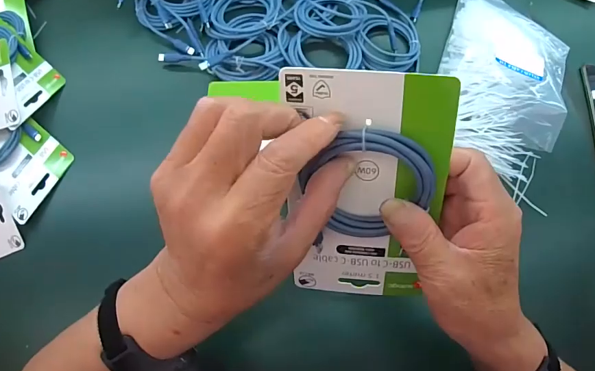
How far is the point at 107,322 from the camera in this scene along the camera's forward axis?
255mm

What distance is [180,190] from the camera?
0.207m

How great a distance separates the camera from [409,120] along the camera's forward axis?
22.4 cm

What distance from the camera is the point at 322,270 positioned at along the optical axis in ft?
1.023

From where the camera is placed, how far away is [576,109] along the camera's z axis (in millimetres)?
447

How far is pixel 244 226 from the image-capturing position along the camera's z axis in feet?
0.631

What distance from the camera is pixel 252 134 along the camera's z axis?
20.3cm

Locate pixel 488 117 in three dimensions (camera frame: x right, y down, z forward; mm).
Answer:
(209, -72, 424)

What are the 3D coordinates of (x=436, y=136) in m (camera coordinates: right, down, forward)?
(0.078, -0.027, 0.227)

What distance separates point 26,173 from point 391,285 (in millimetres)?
395

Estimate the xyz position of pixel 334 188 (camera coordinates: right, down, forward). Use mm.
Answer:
(21, 2, 236)

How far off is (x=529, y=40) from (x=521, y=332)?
1.195ft

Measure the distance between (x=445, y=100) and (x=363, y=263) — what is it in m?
0.136

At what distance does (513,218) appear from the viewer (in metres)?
0.224

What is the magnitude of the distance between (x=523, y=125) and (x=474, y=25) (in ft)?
0.445

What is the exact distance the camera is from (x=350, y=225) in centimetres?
26.1
